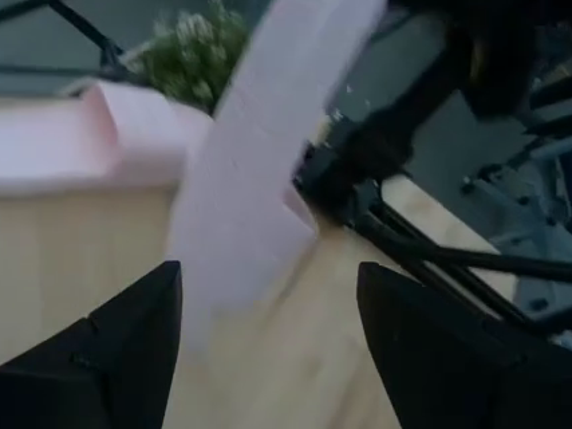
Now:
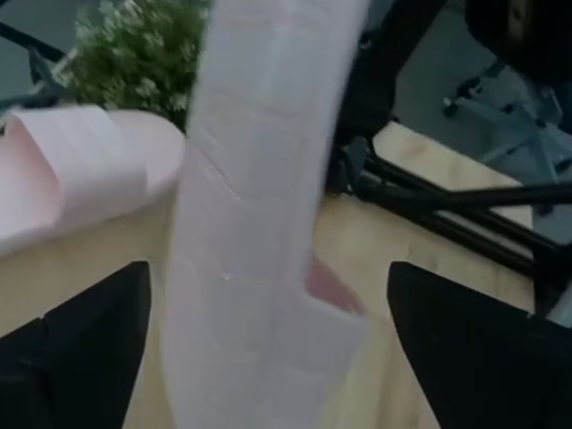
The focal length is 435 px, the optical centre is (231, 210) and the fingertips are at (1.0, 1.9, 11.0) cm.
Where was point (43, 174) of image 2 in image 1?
[105, 136]
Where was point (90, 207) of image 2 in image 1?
[136, 170]
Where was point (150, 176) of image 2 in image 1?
[188, 159]
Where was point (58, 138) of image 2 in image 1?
[125, 109]
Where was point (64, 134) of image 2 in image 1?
[131, 107]
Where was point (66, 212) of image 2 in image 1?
[117, 170]
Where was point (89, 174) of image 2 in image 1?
[142, 143]
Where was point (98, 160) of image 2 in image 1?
[152, 133]
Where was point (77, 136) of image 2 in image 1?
[140, 110]
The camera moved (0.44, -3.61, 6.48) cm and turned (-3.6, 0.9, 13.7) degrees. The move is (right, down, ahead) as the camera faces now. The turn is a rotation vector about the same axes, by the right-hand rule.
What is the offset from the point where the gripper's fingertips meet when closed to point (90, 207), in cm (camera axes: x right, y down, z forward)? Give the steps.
In image 1: (136, 170)
Lens distortion: small
Without the rotation = (136, 170) rotated by (3.6, -0.9, -13.7) degrees = (118, 167)
Disparity in y = 167 - 207 = -40 px
Pixels from centre = 167 - 210 = -43 px
Depth = (focal length * move down - pixels from centre * move ahead) / disparity = (435 * (-3.61) - (-43) * 6.48) / (-40) = (-1570.35 - (-278.64)) / (-40) = -1291.71 / (-40) = 32.3 cm
Right of the camera = (x - centre x) * depth / focal length = (90 - 231) * 32.3 / 435 = -10.5 cm
Down from the camera = (y - centre y) * depth / focal length = (207 - 210) * 32.3 / 435 = -0.2 cm
From the fingertips = (right, down, depth) - fingertips = (-10.5, -0.2, 32.3) - (1.0, 1.9, 11.0) = (-11.5, -2.1, 21.3) cm
Is that point where the fingertips would close? no
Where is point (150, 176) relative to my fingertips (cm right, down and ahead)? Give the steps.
In image 1: (188, 159)
Lens distortion: small
Without the rotation = (188, 159) rotated by (3.6, -0.9, -13.7) degrees = (166, 144)
Disparity in y = 144 - 176 = -32 px
Pixels from centre = 144 - 210 = -66 px
Depth = (focal length * move down - pixels from centre * move ahead) / disparity = (435 * (-3.61) - (-66) * 6.48) / (-32) = (-1570.35 - (-427.68)) / (-32) = -1142.67 / (-32) = 35.7 cm
Right of the camera = (x - centre x) * depth / focal length = (150 - 231) * 35.7 / 435 = -6.6 cm
Down from the camera = (y - centre y) * depth / focal length = (176 - 210) * 35.7 / 435 = -2.8 cm
From the fingertips = (right, down, depth) - fingertips = (-6.6, -2.8, 35.7) - (1.0, 1.9, 11.0) = (-7.6, -4.7, 24.7) cm
Is that point where the fingertips would close? no
